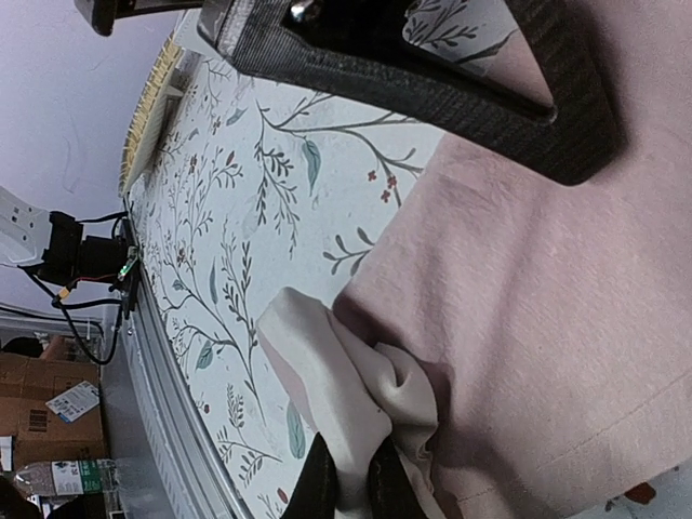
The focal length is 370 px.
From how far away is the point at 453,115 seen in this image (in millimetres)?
64

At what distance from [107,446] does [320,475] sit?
29.18 inches

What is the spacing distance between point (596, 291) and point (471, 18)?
0.092 metres

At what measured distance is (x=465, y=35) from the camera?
99 mm

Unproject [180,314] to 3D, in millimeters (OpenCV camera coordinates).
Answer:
(-125, 43, 253)

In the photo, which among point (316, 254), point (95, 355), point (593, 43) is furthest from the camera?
point (95, 355)

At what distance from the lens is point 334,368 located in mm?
86

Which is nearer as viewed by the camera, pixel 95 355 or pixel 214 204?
pixel 214 204

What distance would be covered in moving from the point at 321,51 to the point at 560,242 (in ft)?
0.204

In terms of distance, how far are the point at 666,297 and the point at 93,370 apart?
97.1 cm

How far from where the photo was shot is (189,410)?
224 millimetres

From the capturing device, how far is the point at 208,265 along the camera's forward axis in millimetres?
221

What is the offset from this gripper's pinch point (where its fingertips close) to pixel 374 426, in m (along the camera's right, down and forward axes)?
(0.005, -0.013, -0.015)

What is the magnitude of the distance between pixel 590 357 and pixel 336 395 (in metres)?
0.056

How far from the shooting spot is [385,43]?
7.7 centimetres

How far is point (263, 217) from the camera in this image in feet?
0.571

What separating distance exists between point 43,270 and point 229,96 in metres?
0.328

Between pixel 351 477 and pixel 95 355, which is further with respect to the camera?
pixel 95 355

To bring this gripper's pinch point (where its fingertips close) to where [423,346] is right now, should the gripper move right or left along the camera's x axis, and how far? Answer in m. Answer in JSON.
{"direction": "right", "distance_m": 0.018}

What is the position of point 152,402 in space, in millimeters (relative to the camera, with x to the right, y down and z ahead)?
(-178, 134, 288)

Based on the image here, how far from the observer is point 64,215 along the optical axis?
14.58 inches

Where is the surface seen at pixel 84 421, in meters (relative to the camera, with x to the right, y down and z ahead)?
(-0.526, 0.329, 0.559)

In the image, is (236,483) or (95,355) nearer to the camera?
(236,483)

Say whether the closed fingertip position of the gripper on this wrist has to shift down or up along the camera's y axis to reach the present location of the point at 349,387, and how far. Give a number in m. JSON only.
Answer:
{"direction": "up", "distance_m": 0.022}

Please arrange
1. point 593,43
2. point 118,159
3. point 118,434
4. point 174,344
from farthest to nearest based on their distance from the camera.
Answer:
point 118,159
point 118,434
point 174,344
point 593,43

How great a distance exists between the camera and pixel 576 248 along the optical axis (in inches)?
2.63

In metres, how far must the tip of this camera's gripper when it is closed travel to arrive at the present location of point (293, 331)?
0.036
